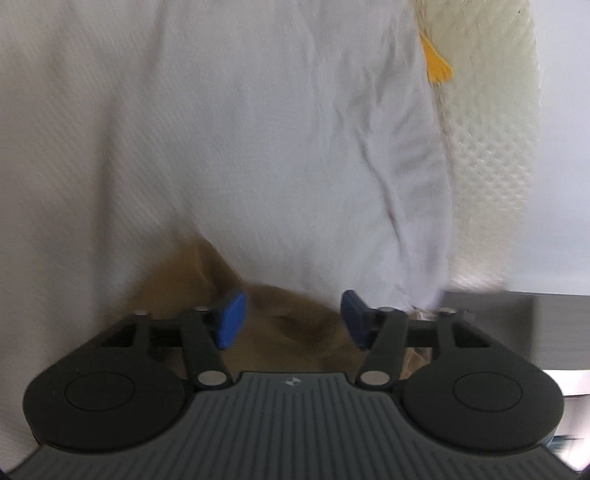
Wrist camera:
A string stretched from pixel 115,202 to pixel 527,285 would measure 191.3 centimeters.
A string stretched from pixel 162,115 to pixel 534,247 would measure 160.6 centimeters.
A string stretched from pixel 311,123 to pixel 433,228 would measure 55.7 centimeters.
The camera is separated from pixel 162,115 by 16.4 centimeters.
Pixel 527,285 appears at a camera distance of 125.3 centimeters.
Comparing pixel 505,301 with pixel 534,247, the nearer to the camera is pixel 534,247.
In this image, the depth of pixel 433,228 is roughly 73.0 centimeters.
